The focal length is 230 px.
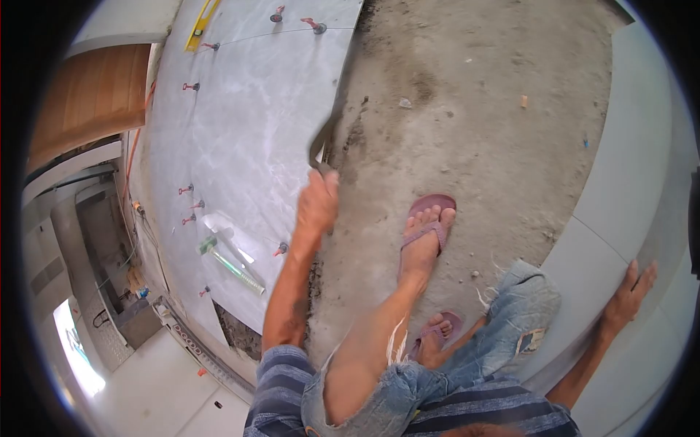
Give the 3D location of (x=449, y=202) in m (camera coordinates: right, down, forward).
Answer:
(0.181, -0.042, 0.454)

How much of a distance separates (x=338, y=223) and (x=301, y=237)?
224 millimetres

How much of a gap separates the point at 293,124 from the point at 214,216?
50.4 centimetres

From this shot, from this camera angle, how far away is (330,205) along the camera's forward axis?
379mm

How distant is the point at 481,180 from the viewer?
428 millimetres

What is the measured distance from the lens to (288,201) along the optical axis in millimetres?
561

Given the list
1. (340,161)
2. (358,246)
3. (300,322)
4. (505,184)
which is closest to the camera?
(300,322)

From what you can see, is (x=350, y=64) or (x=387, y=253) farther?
(x=387, y=253)

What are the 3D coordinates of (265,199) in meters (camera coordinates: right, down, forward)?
(-0.280, -0.063, 0.595)

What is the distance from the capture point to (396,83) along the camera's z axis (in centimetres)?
41.1

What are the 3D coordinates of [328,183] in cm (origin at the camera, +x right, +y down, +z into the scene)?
(-6.5, -6.9, 39.7)

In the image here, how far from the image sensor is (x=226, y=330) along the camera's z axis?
113.4 centimetres

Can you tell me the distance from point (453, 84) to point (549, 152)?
0.26 m

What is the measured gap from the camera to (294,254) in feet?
1.16

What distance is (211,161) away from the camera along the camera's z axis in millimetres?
602

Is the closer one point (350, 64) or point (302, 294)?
point (302, 294)

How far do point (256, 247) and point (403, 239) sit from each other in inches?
18.69

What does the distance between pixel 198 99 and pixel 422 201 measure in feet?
2.68

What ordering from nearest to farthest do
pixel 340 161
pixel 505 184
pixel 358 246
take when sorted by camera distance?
pixel 505 184 < pixel 340 161 < pixel 358 246

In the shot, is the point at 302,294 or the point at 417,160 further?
the point at 417,160

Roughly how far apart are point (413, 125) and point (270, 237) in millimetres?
503

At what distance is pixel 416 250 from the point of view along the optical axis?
0.48m

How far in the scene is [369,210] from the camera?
54.0 centimetres
